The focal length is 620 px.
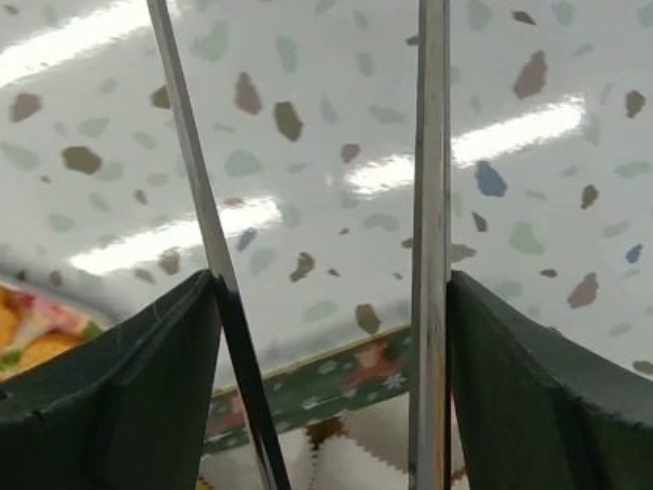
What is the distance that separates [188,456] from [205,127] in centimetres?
21.3

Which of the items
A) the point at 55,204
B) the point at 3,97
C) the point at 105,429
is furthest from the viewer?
the point at 55,204

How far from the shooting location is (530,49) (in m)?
0.270

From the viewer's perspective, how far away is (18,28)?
292 millimetres

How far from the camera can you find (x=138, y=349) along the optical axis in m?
0.095

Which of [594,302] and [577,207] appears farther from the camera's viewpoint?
[594,302]

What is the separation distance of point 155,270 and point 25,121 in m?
0.102

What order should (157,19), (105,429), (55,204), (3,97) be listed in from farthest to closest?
1. (55,204)
2. (3,97)
3. (157,19)
4. (105,429)

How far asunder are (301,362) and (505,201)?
0.148m

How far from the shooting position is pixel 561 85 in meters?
0.276

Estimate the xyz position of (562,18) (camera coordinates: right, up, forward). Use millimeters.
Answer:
(104, 100, 263)

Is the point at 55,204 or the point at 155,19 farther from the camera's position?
the point at 55,204

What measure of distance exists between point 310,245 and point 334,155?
5.2cm

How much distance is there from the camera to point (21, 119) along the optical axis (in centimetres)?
31.4

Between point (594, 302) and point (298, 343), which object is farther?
point (298, 343)

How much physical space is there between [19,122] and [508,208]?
9.94 inches

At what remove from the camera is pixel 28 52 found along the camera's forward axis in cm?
29.7

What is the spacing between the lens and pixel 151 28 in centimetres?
28.5

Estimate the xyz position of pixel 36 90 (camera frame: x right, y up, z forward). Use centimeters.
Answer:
(-14.5, 7.8, 30.5)

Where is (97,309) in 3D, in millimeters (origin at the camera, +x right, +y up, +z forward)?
(-132, -37, 361)

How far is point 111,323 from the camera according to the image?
355 millimetres

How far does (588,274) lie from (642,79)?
0.102m

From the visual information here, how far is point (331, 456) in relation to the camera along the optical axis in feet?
1.162
